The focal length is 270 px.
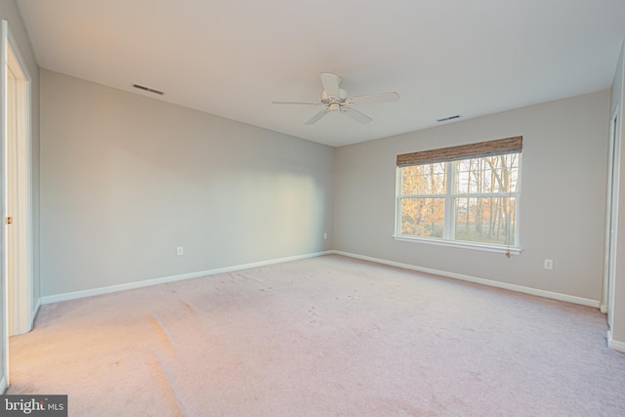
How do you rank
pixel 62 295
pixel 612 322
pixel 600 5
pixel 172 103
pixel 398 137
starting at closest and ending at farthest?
pixel 600 5
pixel 612 322
pixel 62 295
pixel 172 103
pixel 398 137

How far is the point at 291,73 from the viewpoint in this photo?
2787 millimetres

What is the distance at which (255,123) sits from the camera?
452cm

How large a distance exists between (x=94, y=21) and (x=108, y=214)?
208 centimetres

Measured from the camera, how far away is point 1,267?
60.5 inches

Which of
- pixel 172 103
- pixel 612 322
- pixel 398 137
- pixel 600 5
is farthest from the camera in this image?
pixel 398 137

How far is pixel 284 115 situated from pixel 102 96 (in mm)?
2260

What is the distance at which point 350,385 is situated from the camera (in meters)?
1.68

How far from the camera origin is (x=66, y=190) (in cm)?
300

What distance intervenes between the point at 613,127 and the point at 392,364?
340 centimetres

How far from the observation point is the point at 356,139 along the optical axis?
5.33 metres

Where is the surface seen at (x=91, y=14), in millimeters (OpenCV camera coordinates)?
(-1653, -1452, 2006)

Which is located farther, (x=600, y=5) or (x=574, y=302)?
(x=574, y=302)

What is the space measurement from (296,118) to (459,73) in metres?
2.27

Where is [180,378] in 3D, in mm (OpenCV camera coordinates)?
(-846, 1086, 1716)

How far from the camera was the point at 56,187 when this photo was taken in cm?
295

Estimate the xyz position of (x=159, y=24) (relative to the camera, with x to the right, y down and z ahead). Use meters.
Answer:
(-1.19, -1.43, 2.10)

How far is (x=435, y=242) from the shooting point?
14.6ft

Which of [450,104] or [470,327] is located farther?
[450,104]

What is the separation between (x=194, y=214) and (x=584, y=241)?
5.02 m

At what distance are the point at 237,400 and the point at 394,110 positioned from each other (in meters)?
3.64

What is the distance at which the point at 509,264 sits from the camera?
369 centimetres

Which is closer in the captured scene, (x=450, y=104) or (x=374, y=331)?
(x=374, y=331)
